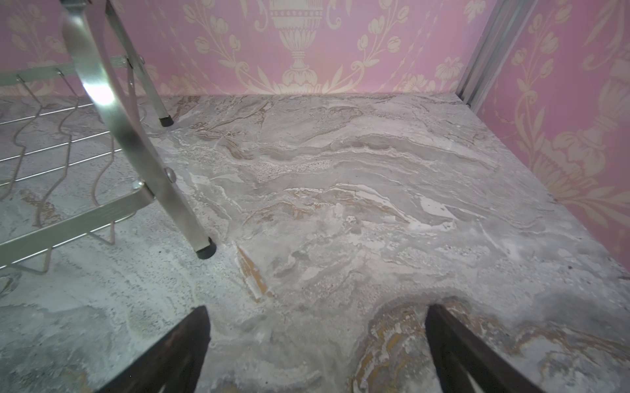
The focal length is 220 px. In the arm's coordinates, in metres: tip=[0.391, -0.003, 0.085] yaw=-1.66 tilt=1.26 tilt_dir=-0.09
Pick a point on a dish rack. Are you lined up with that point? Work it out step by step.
Dish rack: at (86, 14)
Going straight down, the gripper lands at: (316, 359)
Error right in the picture: about -0.120 m
Error up in the picture: about 0.110 m
Picture right, in the arm's axes = (cos(yaw), sin(yaw)) = (cos(-1.66), sin(-1.66)) = (-0.089, -0.996)
Picture up, in the arm's axes = (-sin(yaw), cos(yaw)) = (0.996, -0.089)
Move = error right * picture right + error up * picture up = -0.120 * (-0.089, -0.996) + 0.110 * (0.996, -0.089) = (0.120, 0.110) m
Goal = tip + move = (0.391, -0.003) + (0.120, 0.110) = (0.511, 0.107) m
Distance to move = sqrt(0.120^2 + 0.110^2) = 0.163 m
Lined up (within 0.02 m)? 0.163 >= 0.02, so no
